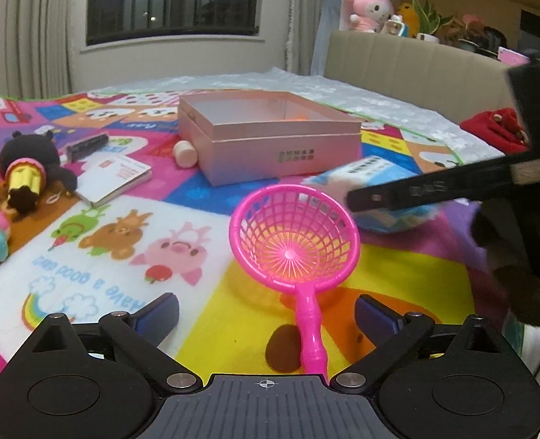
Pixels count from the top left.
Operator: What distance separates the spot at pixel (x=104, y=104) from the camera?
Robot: ~673 mm
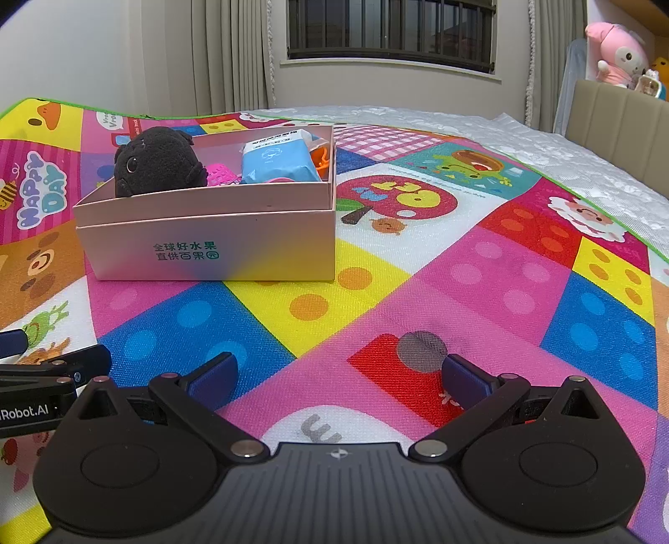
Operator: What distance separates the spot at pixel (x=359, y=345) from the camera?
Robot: ~162 mm
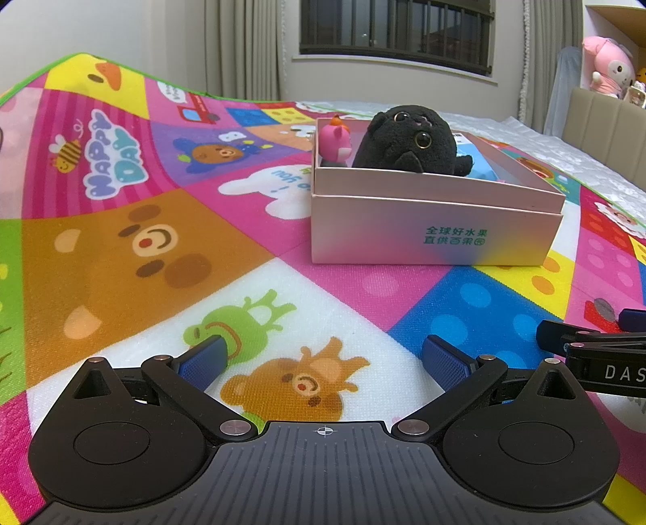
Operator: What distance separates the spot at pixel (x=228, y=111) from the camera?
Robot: ~561 mm
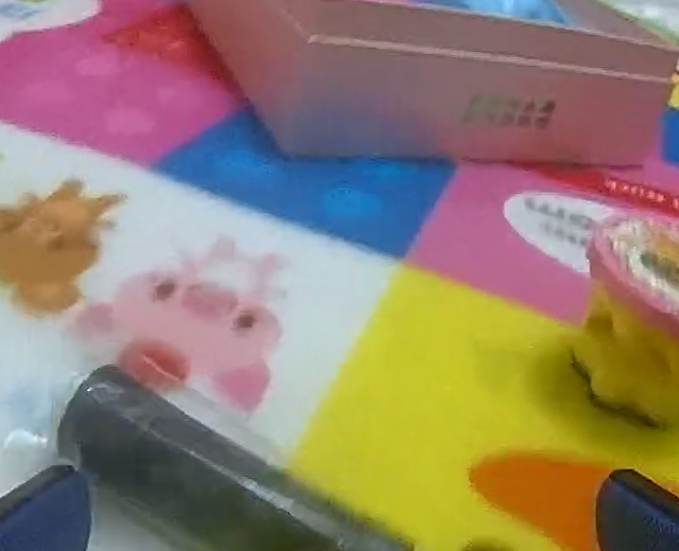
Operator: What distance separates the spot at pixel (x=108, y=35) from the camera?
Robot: ~381 mm
